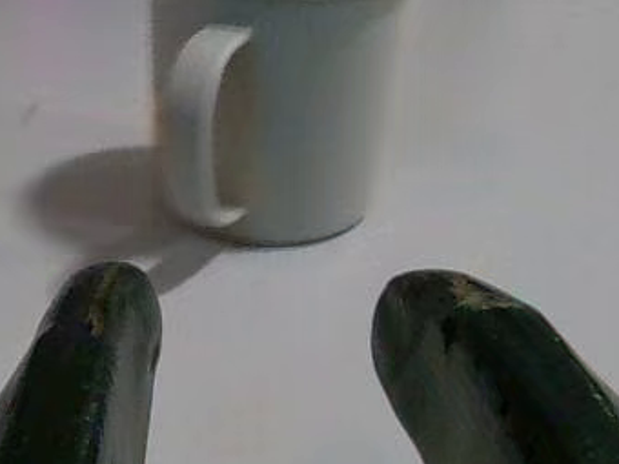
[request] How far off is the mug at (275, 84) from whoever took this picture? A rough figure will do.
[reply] 23 cm
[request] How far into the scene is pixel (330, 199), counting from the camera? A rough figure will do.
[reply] 25 cm
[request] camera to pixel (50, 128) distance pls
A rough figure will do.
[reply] 31 cm
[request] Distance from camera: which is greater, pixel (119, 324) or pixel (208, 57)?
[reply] pixel (208, 57)
